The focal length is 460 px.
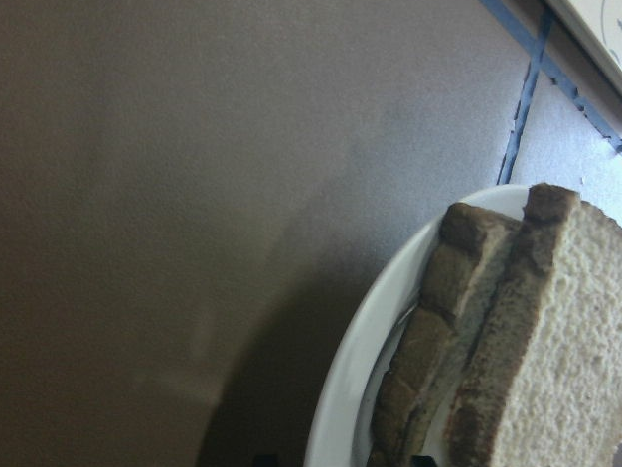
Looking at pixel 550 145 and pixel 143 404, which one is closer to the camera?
pixel 143 404

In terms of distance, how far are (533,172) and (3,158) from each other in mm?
238

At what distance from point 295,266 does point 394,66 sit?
9.0 cm

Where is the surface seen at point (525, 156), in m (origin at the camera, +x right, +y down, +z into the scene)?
(0.113, -0.041, 0.243)

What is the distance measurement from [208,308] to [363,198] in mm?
73

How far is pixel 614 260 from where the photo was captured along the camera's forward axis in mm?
170

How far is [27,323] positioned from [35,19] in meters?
0.08

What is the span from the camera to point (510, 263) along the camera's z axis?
155 mm

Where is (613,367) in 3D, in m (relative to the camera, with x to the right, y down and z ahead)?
(0.122, 0.054, 0.186)

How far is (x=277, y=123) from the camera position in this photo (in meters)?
0.16

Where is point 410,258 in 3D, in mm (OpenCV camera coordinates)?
(33, 8, 152)

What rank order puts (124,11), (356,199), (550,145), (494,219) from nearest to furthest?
(124,11)
(494,219)
(356,199)
(550,145)

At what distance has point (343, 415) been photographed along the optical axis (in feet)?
0.46

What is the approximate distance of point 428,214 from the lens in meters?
0.20

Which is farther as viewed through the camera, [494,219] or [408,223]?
[408,223]

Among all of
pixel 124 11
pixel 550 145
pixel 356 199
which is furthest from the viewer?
pixel 550 145

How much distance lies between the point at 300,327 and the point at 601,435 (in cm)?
13.4

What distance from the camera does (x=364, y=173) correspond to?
0.589ft

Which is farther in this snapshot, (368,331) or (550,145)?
(550,145)

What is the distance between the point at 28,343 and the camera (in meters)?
0.12

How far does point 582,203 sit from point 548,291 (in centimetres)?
3.1

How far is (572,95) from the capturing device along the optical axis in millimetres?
266

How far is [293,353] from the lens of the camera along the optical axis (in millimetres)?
168
